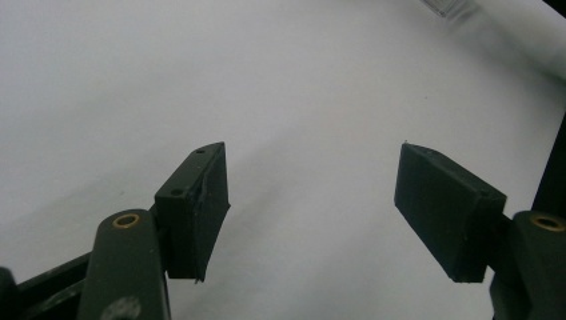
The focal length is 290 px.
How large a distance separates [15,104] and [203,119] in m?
0.09

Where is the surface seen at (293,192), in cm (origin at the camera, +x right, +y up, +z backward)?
(0.6, -1.8, -16.6)

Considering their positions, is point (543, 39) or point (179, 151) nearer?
point (179, 151)

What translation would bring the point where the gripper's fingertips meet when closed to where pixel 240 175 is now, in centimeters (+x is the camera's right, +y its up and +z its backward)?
(-3.3, -0.6, -4.9)

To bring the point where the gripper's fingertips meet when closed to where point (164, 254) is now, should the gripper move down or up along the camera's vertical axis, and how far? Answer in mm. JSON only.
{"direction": "down", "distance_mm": 21}

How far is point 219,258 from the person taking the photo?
0.14m

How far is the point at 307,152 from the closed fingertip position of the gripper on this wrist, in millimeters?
70

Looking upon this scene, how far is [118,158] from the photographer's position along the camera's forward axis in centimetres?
14.5

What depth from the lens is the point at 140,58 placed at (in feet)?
0.57

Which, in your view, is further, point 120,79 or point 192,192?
point 120,79

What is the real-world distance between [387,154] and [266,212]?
0.10 meters

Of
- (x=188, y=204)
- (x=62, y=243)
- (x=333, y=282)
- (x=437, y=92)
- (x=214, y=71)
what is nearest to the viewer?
(x=188, y=204)

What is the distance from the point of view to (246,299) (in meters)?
0.13

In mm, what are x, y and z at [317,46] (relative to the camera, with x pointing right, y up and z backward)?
(27, 90, -227)

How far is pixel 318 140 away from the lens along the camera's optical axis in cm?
18.7

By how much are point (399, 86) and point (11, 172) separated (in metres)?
0.25

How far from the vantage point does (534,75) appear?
0.32 metres

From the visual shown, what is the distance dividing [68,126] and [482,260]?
17.9 centimetres

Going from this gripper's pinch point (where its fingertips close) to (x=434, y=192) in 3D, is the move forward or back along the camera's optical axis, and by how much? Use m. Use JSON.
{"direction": "back", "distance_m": 0.026}

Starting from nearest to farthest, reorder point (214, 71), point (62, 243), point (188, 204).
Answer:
point (188, 204)
point (62, 243)
point (214, 71)

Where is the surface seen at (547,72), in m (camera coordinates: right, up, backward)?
(0.300, 0.100, -0.327)

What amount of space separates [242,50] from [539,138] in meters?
0.28

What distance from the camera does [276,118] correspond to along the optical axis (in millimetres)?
185

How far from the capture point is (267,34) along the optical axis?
0.710 feet

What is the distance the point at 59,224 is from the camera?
0.410 ft

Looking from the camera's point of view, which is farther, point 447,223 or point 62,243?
point 62,243

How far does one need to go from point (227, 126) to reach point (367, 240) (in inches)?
4.15
